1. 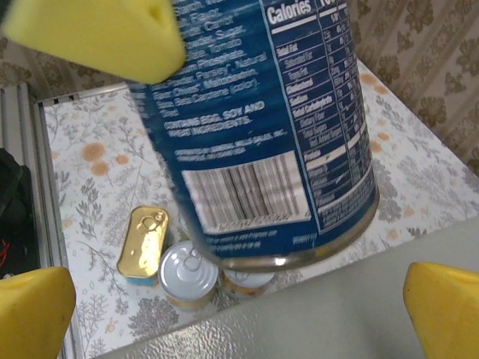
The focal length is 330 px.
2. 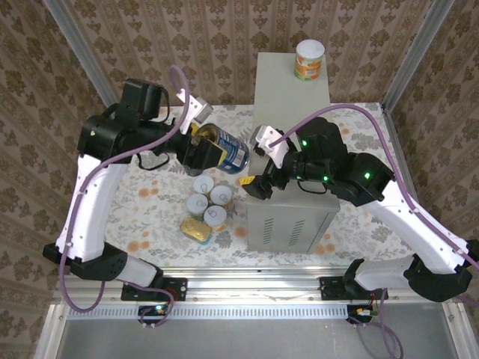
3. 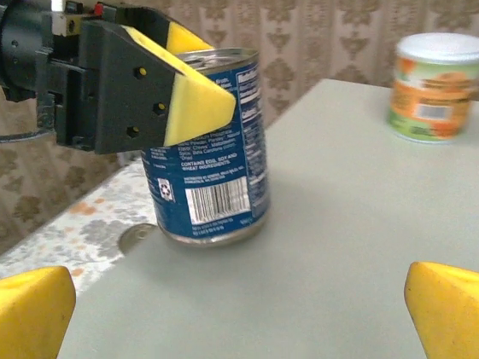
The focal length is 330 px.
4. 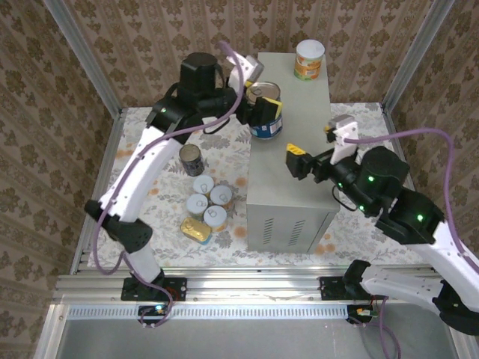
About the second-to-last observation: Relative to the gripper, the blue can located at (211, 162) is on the left.
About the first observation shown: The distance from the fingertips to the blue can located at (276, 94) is 0.05m.
